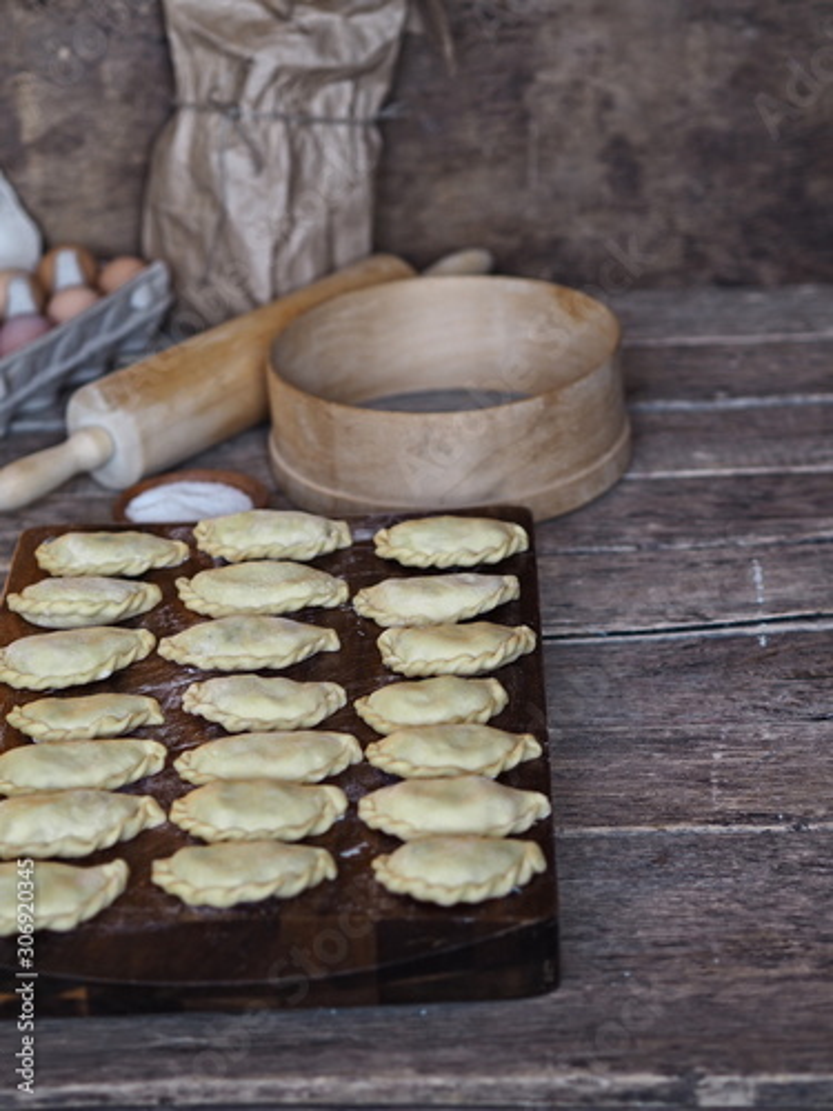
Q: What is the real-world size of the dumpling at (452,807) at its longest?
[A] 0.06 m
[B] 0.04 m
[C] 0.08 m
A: C
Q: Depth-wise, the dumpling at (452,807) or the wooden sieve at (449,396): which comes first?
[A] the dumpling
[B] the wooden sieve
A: A
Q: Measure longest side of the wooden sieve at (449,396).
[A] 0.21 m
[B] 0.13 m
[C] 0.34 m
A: A
